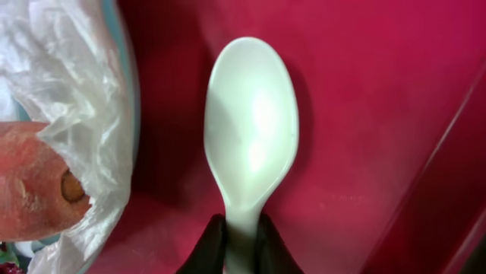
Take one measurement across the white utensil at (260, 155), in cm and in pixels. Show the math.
Actual size: about 3.2 cm
Edges: (206, 155), (295, 155)
Apparent size = 295 - 206 = 89 px
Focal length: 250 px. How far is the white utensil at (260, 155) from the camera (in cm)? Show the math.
Distance from the camera = focal length * actual size / apparent size = 250 * 3.2 / 89 = 9.0 cm
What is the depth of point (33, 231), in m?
0.067
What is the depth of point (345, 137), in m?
0.088
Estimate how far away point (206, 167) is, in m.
0.096
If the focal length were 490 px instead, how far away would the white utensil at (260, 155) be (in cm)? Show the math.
Distance from the camera = focal length * actual size / apparent size = 490 * 3.2 / 89 = 17.6 cm
